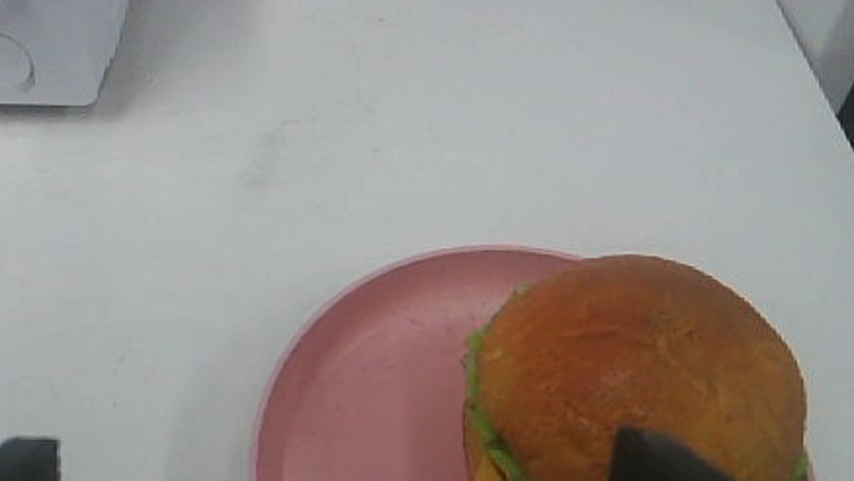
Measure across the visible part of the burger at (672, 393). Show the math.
Physical size ~ 11.1 cm
Endpoints: (470, 465), (791, 351)
Apparent size = sqrt((791 - 470)**2 + (465 - 351)**2) = 341 px
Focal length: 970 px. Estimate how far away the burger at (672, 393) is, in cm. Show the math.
Distance from the camera = focal length * physical size / apparent size = 970 * 11.1 / 341 = 31.6 cm
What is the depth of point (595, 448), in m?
0.300
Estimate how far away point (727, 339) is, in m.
0.306
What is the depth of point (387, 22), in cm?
59.4
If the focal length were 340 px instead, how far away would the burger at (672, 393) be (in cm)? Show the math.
Distance from the camera = focal length * physical size / apparent size = 340 * 11.1 / 341 = 11.1 cm
